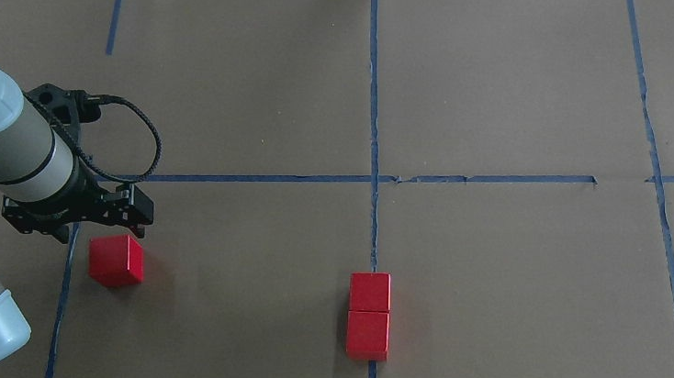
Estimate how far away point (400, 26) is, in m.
0.989
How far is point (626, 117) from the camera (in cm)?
93.6
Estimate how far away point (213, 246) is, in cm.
86.0
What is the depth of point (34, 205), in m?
0.632
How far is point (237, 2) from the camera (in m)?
1.008
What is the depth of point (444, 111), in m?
0.938
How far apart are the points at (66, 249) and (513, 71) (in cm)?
68.2
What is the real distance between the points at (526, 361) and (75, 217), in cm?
54.8
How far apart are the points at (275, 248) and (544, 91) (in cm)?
45.5
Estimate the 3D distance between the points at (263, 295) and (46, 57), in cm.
51.7
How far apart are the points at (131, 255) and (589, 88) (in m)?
0.682
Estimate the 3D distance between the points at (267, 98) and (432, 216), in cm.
30.2
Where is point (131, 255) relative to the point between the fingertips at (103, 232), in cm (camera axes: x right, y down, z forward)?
2.8, 2.8, 1.8
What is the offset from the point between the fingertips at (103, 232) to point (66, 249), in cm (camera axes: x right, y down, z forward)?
-7.6, 2.0, 6.2
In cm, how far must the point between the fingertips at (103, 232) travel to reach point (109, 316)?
11.1
